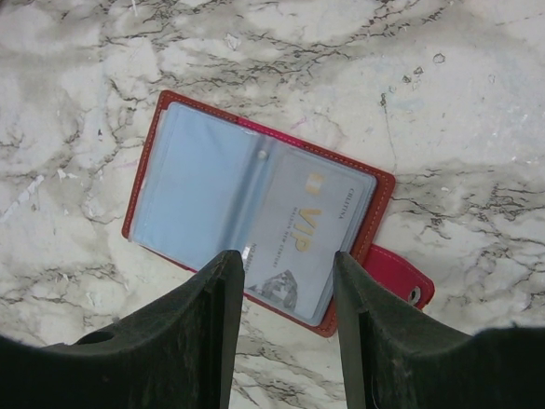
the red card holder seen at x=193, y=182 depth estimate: 25.4 cm.
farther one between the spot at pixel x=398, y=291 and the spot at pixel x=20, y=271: The spot at pixel x=20, y=271.
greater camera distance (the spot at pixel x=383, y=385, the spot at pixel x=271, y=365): The spot at pixel x=271, y=365.
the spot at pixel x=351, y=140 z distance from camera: 22.7 cm.
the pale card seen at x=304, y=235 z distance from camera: 23.2 cm.
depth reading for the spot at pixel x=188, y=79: 26.0 cm.
